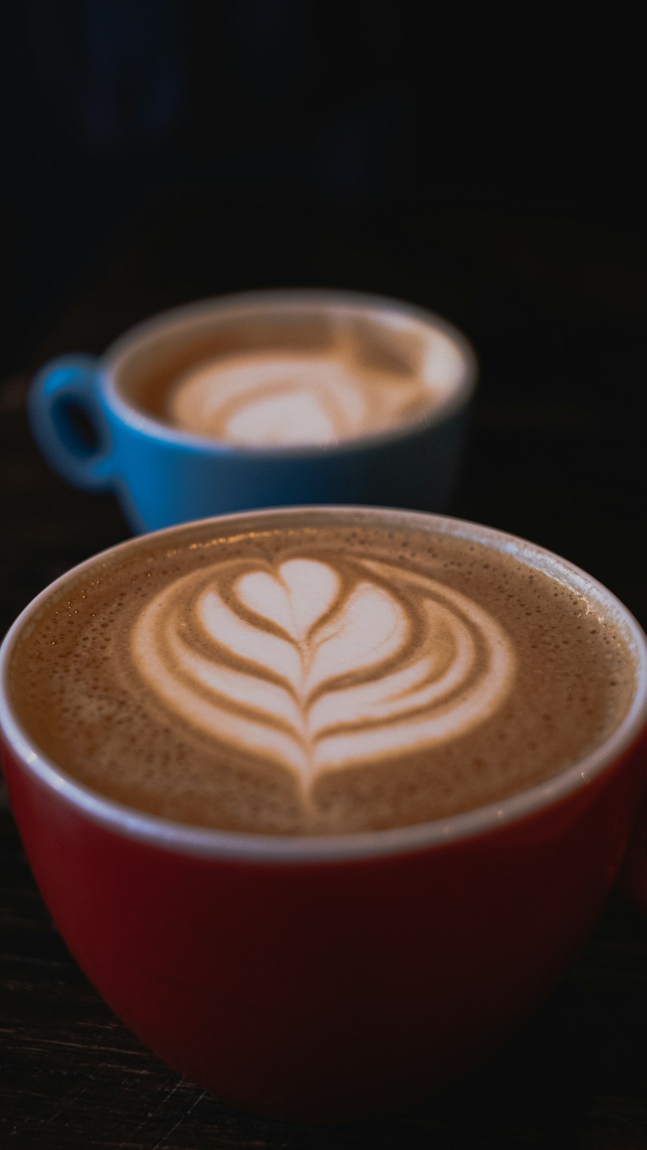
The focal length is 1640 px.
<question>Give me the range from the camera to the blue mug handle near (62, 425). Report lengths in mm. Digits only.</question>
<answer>456</answer>
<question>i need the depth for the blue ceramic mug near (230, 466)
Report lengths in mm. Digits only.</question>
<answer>389</answer>
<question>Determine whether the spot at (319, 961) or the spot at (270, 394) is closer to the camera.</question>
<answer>spot at (319, 961)</answer>
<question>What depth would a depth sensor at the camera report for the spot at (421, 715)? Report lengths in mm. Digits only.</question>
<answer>296</answer>
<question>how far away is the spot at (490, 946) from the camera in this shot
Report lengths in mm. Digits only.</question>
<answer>275</answer>
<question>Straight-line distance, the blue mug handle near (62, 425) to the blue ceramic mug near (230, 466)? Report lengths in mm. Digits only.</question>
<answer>85</answer>
